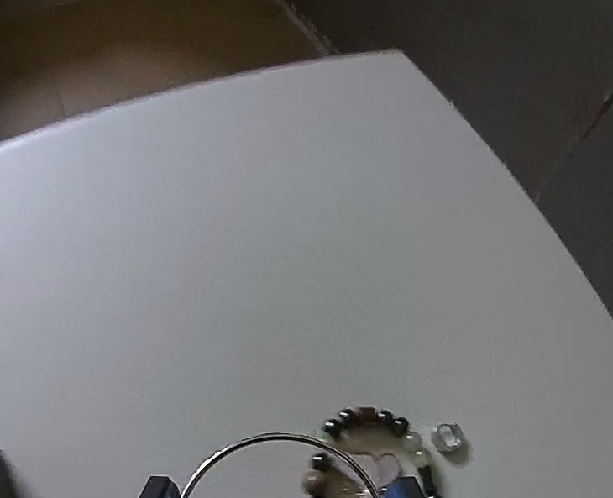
Q1. How big is the depth gap between pixel column 573, row 275 and pixel column 335, row 490? (in inches)
A1. Something like 3.2 in.

Q2. How big is the depth gap between pixel column 294, row 93 and pixel column 458, row 480? (in inches)
A2. Something like 4.4 in.

Q3. How big is the depth gap between pixel column 507, row 403 and pixel column 355, row 475? (in inches)
A3. Something like 1.2 in.

